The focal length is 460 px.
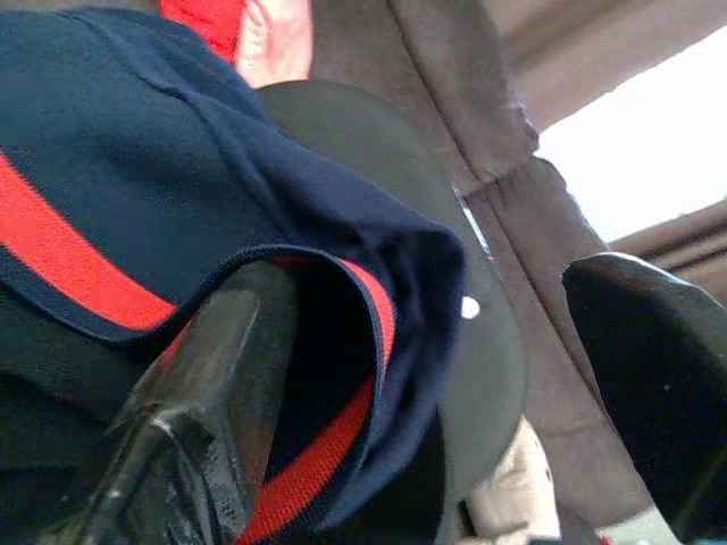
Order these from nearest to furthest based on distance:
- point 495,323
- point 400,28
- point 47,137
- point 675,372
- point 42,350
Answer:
point 675,372, point 42,350, point 47,137, point 495,323, point 400,28

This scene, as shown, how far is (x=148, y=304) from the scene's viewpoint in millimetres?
100

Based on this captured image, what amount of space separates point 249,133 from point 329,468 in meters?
0.093

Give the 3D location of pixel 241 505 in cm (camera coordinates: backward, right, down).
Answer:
(-6.6, -1.8, 3.4)

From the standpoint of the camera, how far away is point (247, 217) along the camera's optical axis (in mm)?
128

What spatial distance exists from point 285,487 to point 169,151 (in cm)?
8.9

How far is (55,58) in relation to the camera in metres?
0.126

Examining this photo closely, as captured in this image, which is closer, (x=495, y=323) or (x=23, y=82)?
(x=23, y=82)

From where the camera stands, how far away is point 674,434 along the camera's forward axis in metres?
0.069

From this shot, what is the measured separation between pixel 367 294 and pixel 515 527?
870 mm

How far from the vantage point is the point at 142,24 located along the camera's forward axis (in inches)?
6.76

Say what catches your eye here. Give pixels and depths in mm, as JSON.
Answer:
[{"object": "striped hem", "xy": [375, 342], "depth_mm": 85}]

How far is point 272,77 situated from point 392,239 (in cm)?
82.5

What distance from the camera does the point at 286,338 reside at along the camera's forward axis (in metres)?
0.075

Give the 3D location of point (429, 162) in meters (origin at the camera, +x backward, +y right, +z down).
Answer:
(-0.457, 0.066, -0.107)

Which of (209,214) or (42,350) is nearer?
(42,350)

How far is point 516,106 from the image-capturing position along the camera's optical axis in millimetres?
1025

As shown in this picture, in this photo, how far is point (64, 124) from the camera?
0.367 feet
